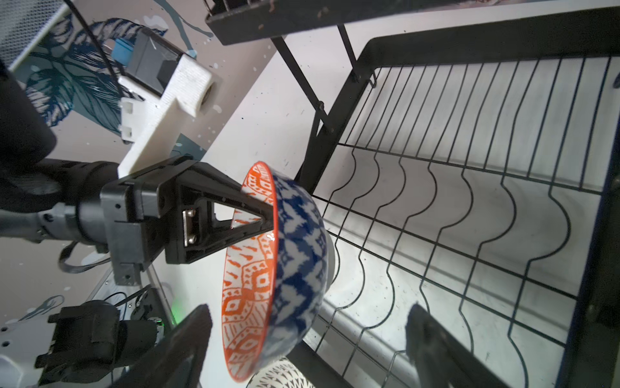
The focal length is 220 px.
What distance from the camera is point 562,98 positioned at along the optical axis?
227mm

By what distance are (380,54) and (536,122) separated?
220 mm

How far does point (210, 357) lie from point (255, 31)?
40.7cm

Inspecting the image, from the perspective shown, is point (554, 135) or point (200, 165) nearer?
point (200, 165)

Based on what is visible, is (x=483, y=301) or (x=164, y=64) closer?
(x=164, y=64)

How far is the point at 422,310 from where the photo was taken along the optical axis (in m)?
0.09

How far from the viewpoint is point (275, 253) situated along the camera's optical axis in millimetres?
93

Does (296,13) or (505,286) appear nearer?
(296,13)

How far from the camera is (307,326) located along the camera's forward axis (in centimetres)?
11.3

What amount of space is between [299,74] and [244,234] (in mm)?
168

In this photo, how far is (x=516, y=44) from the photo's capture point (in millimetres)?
251

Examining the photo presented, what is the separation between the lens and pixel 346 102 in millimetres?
336

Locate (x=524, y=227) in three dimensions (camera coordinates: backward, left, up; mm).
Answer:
(-203, -201, -32)

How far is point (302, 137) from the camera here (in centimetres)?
43.5

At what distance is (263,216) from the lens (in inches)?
7.03

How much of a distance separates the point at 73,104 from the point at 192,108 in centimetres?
51.7

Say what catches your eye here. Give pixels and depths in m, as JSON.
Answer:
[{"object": "bowl", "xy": [294, 251], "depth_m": 0.100}]

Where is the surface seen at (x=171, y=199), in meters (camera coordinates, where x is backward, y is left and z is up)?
(-0.147, 0.093, -0.005)
